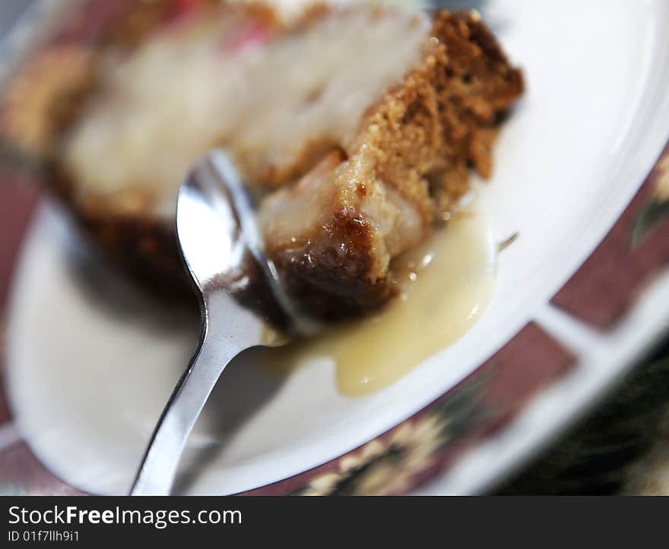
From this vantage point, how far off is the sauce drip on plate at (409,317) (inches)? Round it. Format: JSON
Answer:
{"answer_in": 9}
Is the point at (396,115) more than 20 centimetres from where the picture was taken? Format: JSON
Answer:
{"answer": true}
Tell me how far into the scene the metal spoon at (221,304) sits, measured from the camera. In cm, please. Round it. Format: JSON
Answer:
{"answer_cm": 24}
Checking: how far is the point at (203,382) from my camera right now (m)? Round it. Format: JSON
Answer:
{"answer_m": 0.23}
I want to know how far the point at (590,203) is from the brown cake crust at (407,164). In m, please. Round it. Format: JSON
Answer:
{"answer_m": 0.04}
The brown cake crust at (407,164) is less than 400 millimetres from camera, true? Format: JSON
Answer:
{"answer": true}
